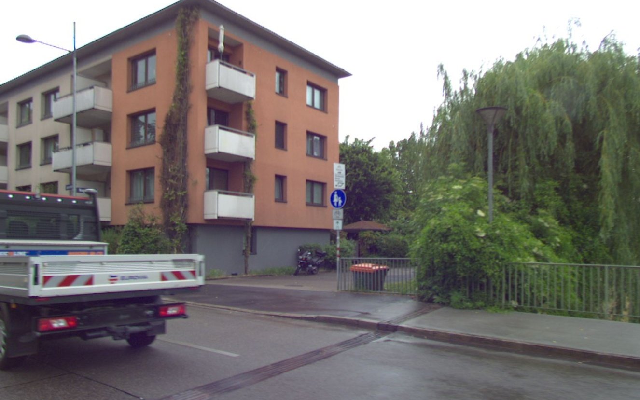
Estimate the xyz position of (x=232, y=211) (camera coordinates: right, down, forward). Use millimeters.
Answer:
(-3896, 486, 21089)

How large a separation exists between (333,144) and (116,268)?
2348 cm

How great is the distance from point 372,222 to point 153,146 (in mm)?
22668

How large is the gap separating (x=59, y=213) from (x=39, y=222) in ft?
1.05

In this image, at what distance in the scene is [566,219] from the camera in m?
13.7

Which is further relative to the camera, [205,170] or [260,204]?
[260,204]

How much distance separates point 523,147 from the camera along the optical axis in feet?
43.4

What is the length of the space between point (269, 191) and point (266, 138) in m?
2.58

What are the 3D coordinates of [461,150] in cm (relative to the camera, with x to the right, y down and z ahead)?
(384, -129, 1349)

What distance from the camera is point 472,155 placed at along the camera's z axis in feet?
45.6

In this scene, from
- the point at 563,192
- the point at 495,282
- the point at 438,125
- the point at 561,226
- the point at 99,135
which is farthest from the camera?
the point at 99,135

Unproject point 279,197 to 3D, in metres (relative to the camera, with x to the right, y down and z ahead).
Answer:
(-2.21, -0.12, 25.74)

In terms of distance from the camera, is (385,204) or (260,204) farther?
(385,204)

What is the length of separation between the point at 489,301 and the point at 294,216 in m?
16.4

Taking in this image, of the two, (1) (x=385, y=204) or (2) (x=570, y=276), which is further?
(1) (x=385, y=204)

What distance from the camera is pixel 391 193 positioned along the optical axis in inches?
1663

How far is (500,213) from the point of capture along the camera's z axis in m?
11.3

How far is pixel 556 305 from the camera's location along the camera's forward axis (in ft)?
37.2

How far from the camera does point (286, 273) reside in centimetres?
2418

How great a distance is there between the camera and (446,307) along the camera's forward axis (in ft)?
35.3

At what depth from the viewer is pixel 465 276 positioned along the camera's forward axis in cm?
1058

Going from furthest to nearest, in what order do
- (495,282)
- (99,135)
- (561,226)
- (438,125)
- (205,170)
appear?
(99,135) > (205,170) > (438,125) > (561,226) > (495,282)

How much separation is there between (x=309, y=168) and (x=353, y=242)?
9916 mm
